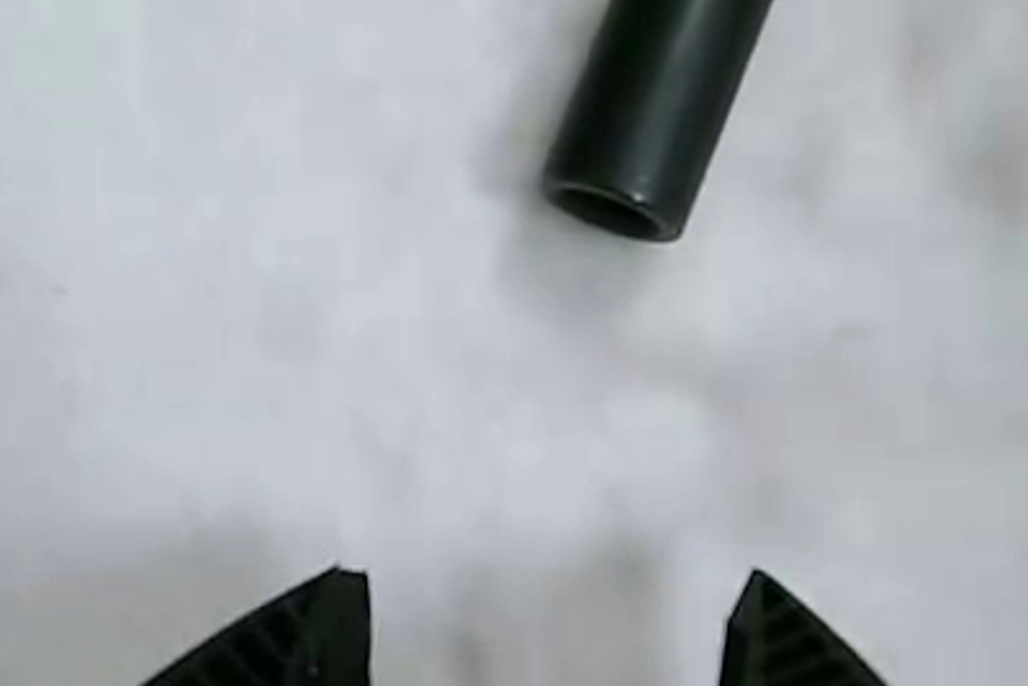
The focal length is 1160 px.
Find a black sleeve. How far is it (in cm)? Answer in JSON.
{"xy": [666, 73], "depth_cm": 12.9}
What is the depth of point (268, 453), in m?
0.149
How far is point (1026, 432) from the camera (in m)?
0.135
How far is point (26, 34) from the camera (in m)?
0.162
